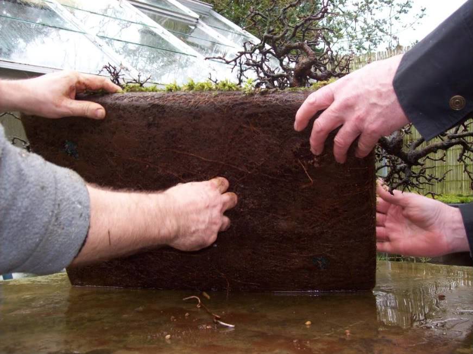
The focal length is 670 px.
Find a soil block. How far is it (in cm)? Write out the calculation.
Position in the image: (259, 167)
Endpoints: (23, 118), (373, 240)
Size in pixels = √((373 - 23)² + (240 - 118)²) = 371 px
Actual size ≈ 54.0 cm
Distance from the camera = focal length × actual size / size in pixels = 670 × 54.0 / 371 = 97.5 cm
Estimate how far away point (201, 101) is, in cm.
94.5
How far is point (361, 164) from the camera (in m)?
0.921
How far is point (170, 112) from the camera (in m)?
0.960
